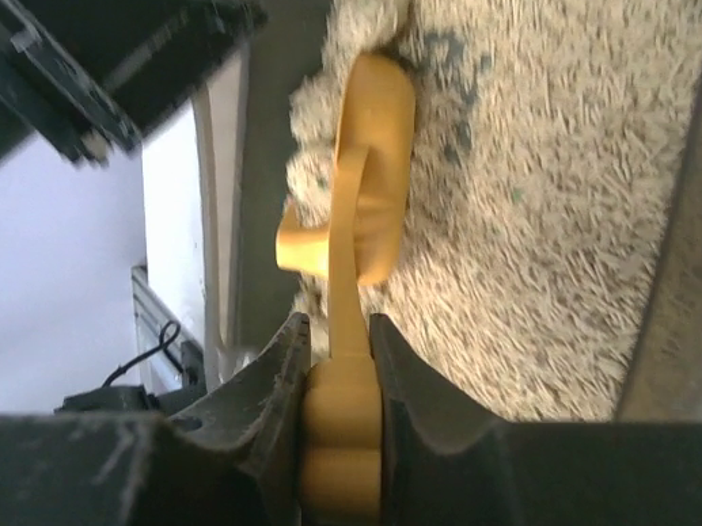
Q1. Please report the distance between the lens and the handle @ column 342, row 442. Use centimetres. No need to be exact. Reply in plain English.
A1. The z-distance from the camera to the handle @ column 342, row 442 is 10 centimetres.

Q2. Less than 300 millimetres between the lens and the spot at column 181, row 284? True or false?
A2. False.

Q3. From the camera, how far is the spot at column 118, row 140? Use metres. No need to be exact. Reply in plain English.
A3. The spot at column 118, row 140 lies at roughly 0.19 metres from the camera.

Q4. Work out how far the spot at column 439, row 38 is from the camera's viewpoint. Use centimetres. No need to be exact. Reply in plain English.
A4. The camera is separated from the spot at column 439, row 38 by 23 centimetres.

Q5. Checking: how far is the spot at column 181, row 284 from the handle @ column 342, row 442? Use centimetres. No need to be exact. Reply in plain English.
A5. The distance of the spot at column 181, row 284 from the handle @ column 342, row 442 is about 53 centimetres.

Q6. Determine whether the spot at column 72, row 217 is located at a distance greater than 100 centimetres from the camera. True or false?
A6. False.

